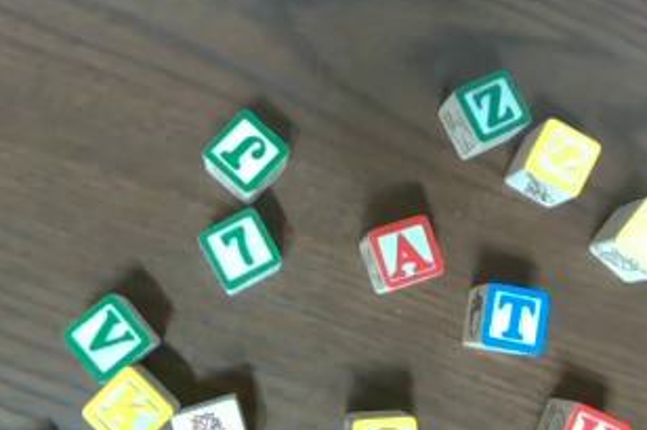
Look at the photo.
the yellow cube at (559, 152) grasp width:
1.4 inches
the yellow-faced cube at (135, 405) depth from viewpoint:
12.0 inches
